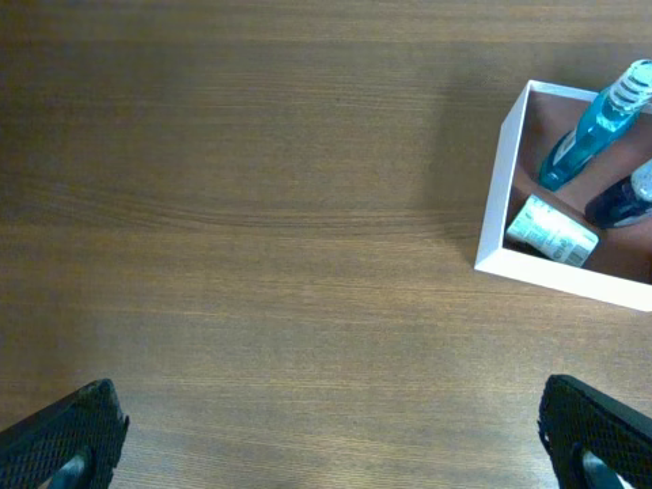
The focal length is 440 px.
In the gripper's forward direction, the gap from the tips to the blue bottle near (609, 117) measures 34 centimetres.
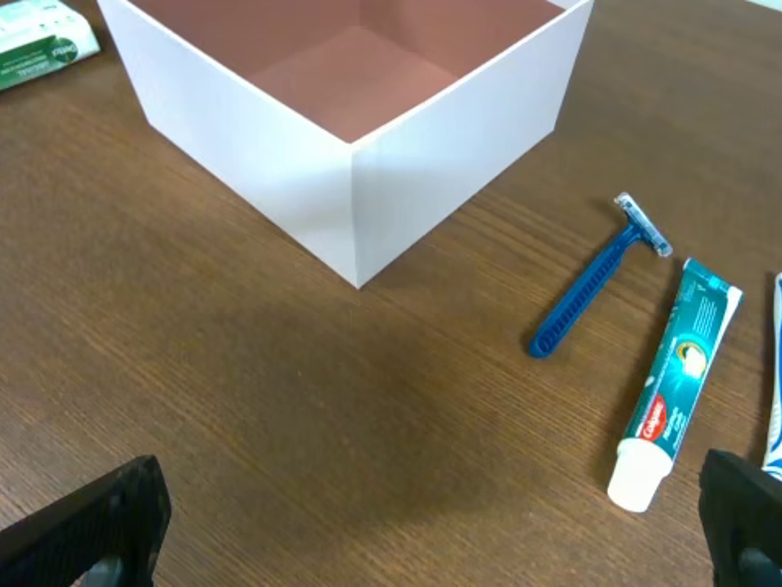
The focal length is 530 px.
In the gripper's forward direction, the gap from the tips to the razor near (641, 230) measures 22 centimetres.
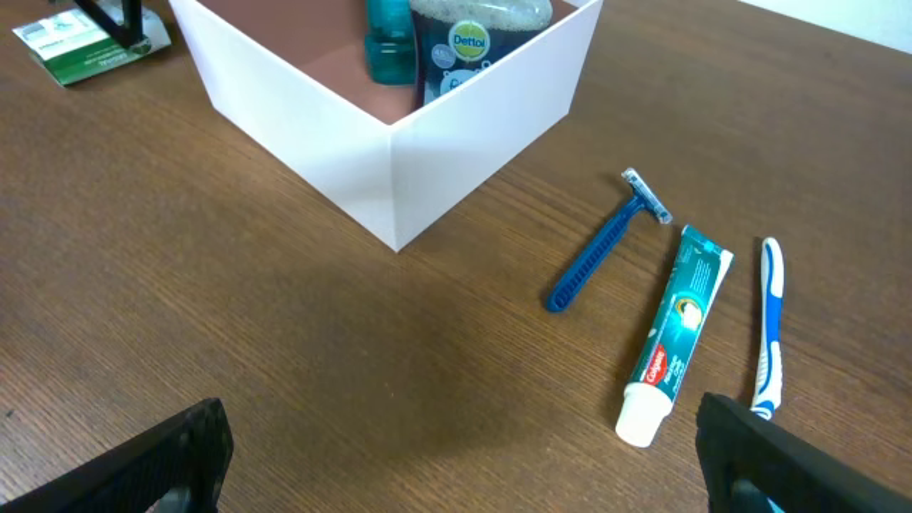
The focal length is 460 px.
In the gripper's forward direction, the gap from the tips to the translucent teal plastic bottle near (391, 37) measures 31 centimetres.
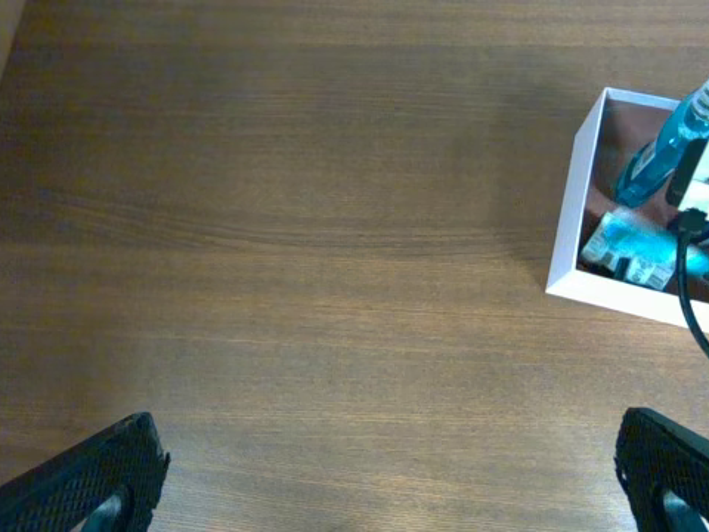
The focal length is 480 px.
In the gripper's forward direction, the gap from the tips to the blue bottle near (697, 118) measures 33 centimetres.
